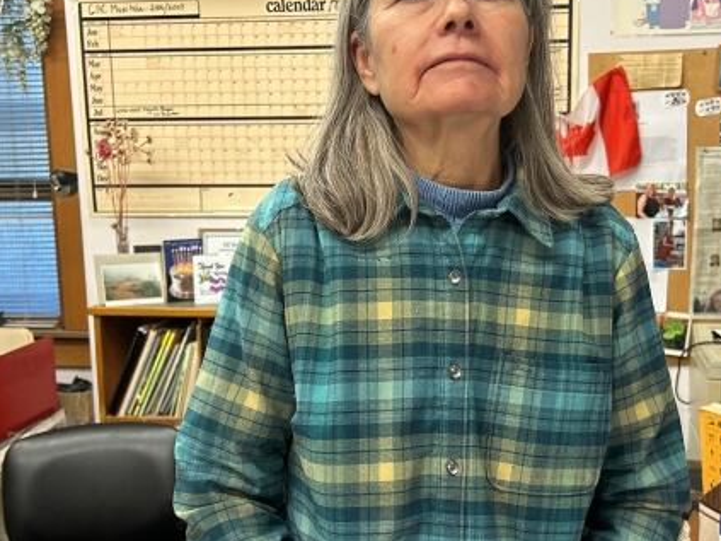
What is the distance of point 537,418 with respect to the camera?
0.87 metres

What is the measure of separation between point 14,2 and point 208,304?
138cm

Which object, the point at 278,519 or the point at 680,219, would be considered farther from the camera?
the point at 680,219

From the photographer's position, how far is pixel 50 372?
2673mm

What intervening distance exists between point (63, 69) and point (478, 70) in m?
2.56

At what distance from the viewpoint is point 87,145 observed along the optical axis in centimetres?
276

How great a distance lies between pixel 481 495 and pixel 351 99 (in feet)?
1.68

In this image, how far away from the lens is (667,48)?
7.50 feet

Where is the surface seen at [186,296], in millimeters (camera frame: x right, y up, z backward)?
(-583, -84, -2610)

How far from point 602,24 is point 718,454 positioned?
1.43 m

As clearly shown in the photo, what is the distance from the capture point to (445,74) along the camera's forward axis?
0.83 m

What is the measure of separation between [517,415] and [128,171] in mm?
2180

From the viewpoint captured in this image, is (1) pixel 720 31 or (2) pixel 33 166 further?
(2) pixel 33 166

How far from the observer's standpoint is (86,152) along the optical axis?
2760mm

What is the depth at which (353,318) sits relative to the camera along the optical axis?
89cm

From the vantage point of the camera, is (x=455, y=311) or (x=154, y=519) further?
(x=154, y=519)

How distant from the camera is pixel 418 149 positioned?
3.10ft

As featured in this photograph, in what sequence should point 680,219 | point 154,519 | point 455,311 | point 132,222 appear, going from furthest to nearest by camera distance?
point 132,222, point 680,219, point 154,519, point 455,311

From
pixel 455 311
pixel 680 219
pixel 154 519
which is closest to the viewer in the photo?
pixel 455 311

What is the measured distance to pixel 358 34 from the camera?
3.01ft

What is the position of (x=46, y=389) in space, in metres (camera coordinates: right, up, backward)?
(-1.05, -0.40, -2.66)

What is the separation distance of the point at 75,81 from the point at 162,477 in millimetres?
1498

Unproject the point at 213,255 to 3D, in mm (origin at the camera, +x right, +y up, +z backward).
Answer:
(-493, 55, -2605)
